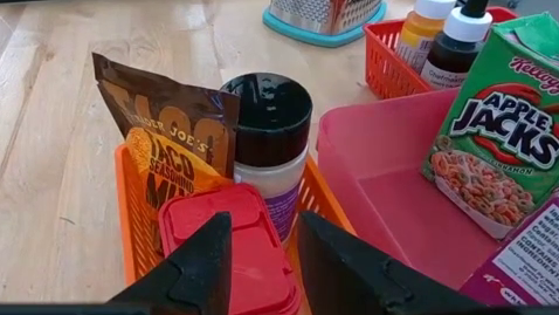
**Relative to where the hand is now, is the orange tray at (316, 200) left or right? Answer in a sentence.**
That's right.

**distance left right from fingers to the green cereal box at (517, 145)? Tell me briefly.**
Roughly 15.6 centimeters right.

**In order to align with the brown taco packet, should the arm translate left or right? Tell me briefly.**
The brown taco packet? left.

**which direction should the robot hand go, and how much, to face the red-lidded jar straight on
Reply in plain English.**
Needs 0.3 centimeters right and 3.9 centimeters down to point at the red-lidded jar.

**Along the line the hand is pointing, how far ahead of the fingertips does the orange tray at (316, 200) lie? Tell me briefly.**
Roughly 10.1 centimeters ahead of the tips.

